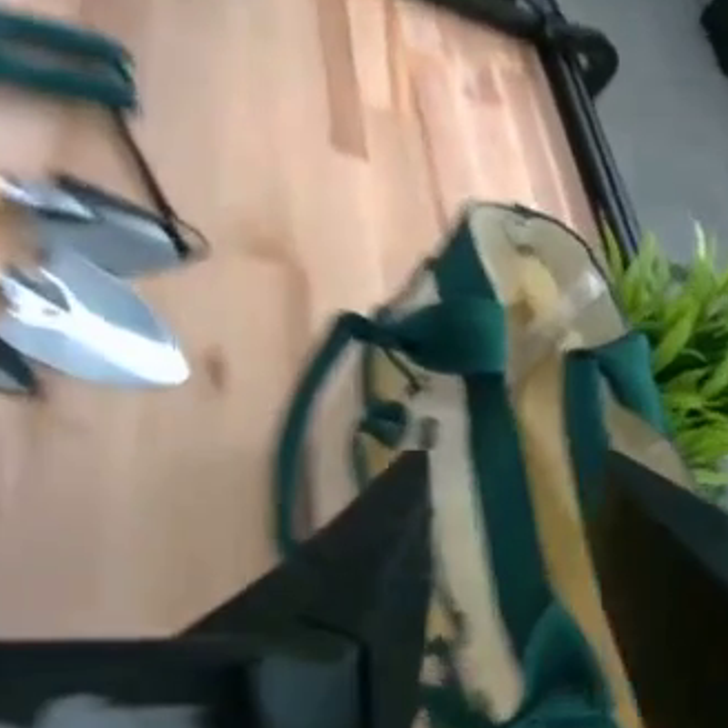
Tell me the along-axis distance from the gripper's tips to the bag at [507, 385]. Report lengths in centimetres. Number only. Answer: 9.5
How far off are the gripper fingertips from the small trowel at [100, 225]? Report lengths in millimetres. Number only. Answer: 287
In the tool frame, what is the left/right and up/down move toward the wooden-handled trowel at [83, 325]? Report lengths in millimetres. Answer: 165 to the left, then 33 down
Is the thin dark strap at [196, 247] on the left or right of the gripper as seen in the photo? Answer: left
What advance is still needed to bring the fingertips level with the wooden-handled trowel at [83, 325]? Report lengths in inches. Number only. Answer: 7.4
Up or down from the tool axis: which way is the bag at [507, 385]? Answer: down
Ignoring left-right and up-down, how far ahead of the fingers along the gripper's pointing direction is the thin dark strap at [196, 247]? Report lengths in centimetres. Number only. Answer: 25.6
